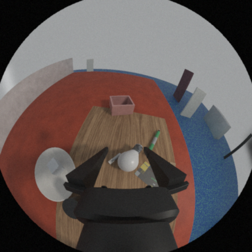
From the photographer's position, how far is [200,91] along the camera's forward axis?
116.1 centimetres

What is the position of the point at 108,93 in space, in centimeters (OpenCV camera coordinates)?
(-10.6, -19.2, 46.0)

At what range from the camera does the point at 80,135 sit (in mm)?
259

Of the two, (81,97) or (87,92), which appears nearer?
(81,97)

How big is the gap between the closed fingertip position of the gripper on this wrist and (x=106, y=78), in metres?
0.697

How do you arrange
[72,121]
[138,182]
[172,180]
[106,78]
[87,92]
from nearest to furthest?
[172,180]
[138,182]
[72,121]
[87,92]
[106,78]

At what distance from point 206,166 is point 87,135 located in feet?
6.309

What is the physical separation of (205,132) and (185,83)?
5.064 ft

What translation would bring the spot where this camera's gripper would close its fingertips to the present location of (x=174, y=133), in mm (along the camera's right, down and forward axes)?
(224, -13, 166)

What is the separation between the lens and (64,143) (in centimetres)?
22.5

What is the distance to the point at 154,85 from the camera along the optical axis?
708 mm

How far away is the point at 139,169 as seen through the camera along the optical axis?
0.217 m

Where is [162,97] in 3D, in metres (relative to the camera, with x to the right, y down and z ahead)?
(0.275, -0.220, 0.560)

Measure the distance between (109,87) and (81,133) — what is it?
0.384m

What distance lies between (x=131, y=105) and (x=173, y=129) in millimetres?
229

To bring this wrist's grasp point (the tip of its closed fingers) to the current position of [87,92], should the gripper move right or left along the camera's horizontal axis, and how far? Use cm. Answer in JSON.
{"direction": "left", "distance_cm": 24.3}

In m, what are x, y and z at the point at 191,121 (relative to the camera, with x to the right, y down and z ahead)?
(1.727, -0.112, 1.684)

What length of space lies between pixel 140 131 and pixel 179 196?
28.3 cm

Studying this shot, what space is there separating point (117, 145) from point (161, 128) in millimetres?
204

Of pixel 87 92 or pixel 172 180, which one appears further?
pixel 87 92

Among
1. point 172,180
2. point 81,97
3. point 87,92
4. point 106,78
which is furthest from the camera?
point 106,78

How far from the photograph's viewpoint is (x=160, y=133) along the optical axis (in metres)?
0.319

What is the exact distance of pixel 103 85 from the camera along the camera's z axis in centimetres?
53.7

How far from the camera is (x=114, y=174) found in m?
0.200

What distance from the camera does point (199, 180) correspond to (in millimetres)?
742

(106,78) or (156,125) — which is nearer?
(156,125)

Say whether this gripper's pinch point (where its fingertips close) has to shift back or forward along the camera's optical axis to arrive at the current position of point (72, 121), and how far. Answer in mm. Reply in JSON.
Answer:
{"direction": "forward", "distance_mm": 123}
